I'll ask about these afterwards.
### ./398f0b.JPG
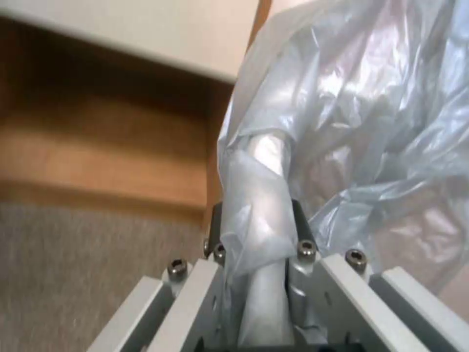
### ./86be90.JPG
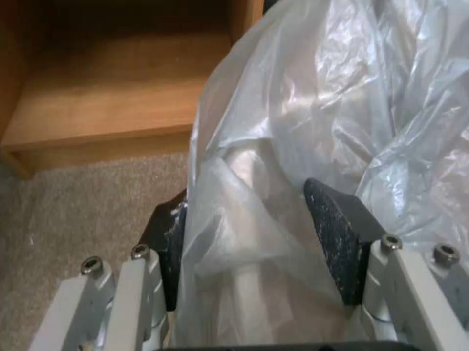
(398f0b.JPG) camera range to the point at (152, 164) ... 476 millimeters.
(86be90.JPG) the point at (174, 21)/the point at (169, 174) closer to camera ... The point at (169, 174).
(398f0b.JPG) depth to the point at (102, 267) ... 406 millimeters.
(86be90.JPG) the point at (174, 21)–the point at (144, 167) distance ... 245 millimeters.
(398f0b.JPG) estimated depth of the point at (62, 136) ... 440 millimeters.
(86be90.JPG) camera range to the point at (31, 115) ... 376 millimeters.
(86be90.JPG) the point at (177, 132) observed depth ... 407 millimeters.
